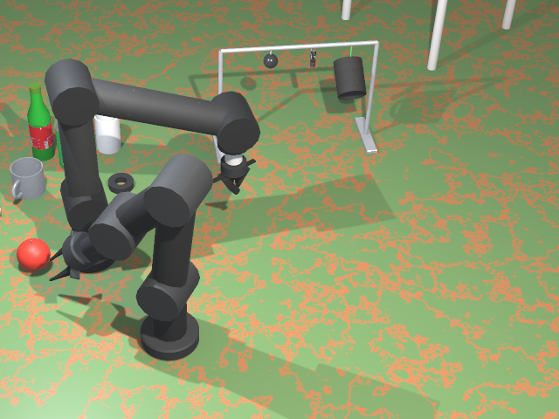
direct distance the surface at (149, 81)–the bottle near (39, 125): 0.5 m
closest between the mug near (349, 78) and the surface at (256, 348): the surface at (256, 348)
the bottle near (39, 125) depth: 2.8 m
depth at the surface at (25, 152): 2.9 m
measured depth of the surface at (149, 81): 3.2 m
